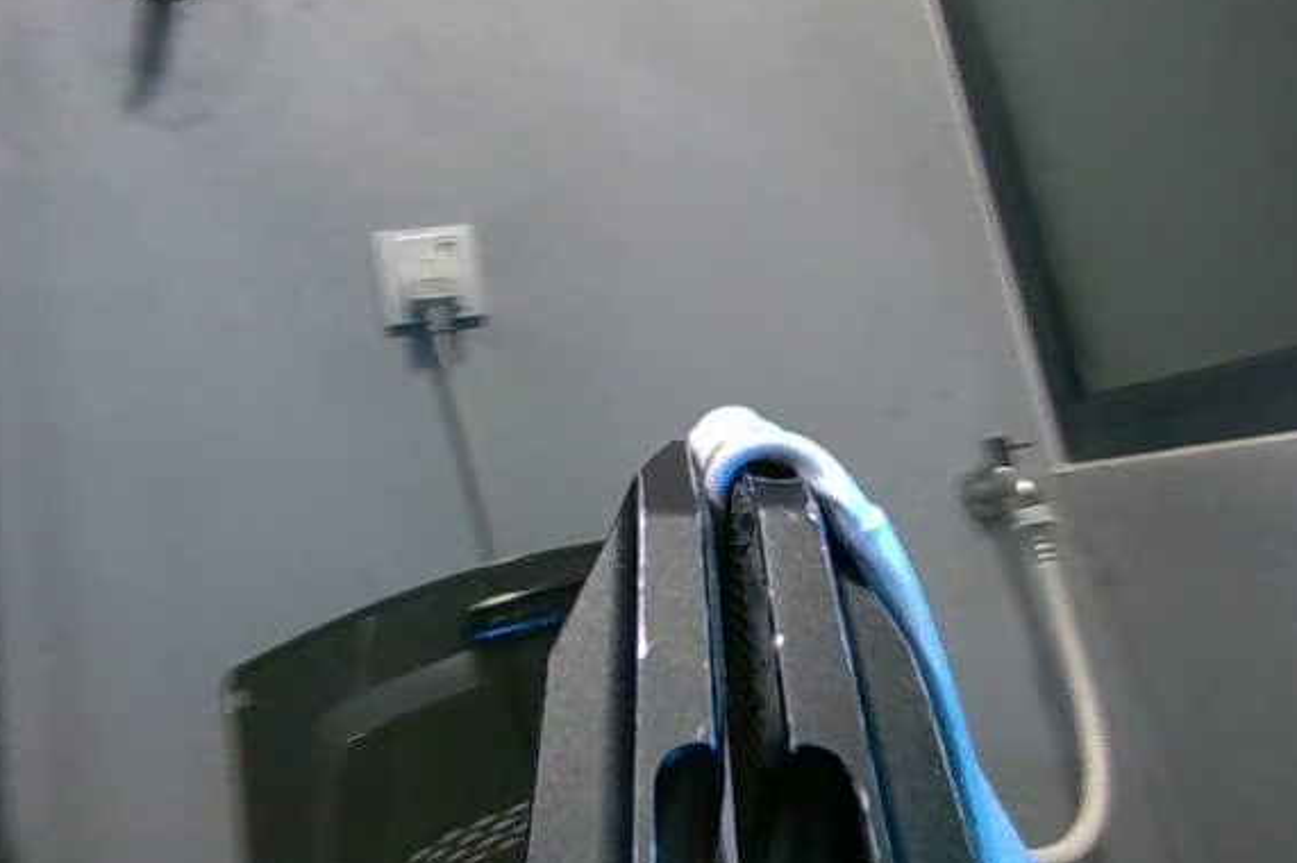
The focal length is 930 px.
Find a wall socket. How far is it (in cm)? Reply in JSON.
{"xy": [423, 264], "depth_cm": 80.4}
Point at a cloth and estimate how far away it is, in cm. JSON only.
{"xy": [732, 439], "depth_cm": 10.1}
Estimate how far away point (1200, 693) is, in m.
0.848
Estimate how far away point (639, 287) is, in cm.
85.6
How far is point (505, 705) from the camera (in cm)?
57.6
